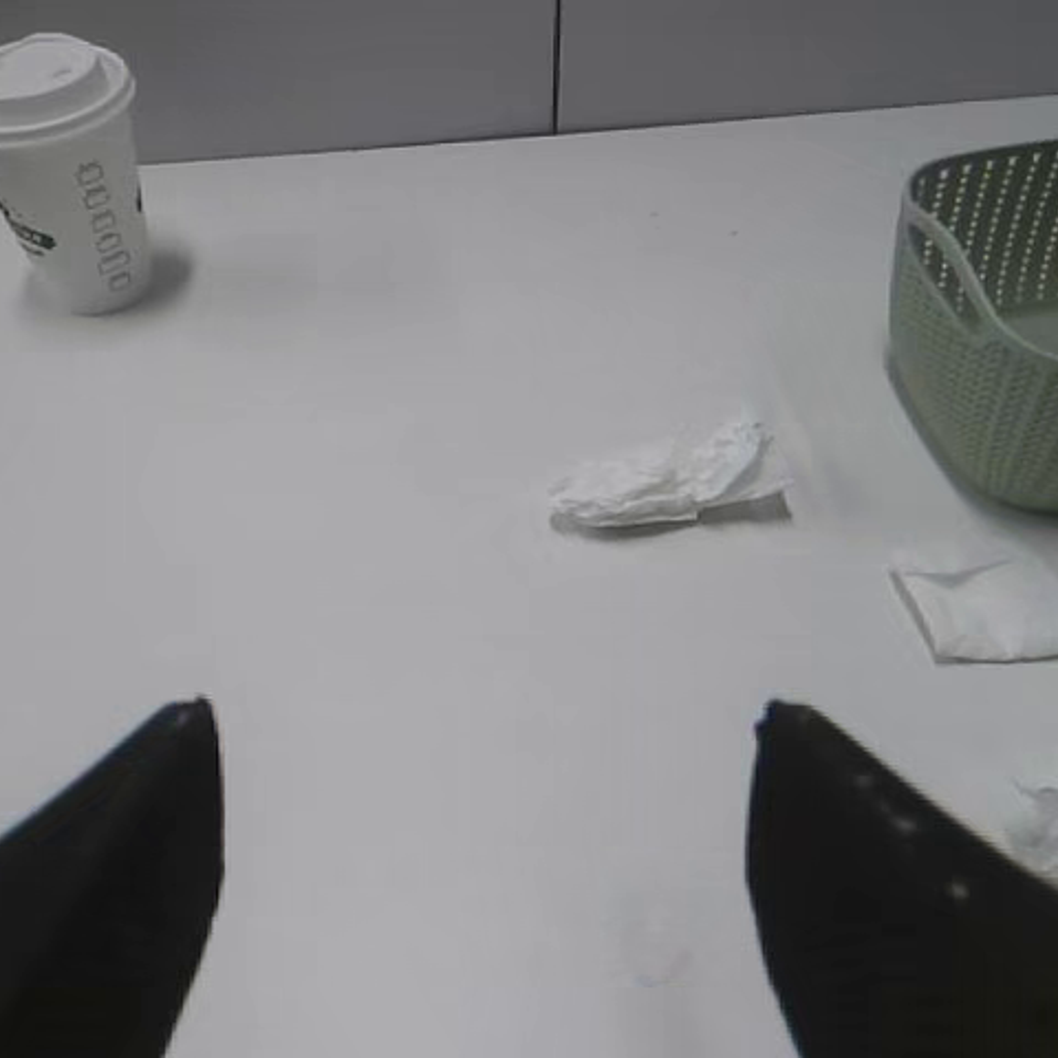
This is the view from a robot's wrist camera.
Prompt: From this photo, how wide is the lidded white paper cup?
Response: Close to 2.9 in.

Prompt: How far into the scene is the lidded white paper cup, counting from the camera?
Response: The lidded white paper cup sits about 20.1 in away.

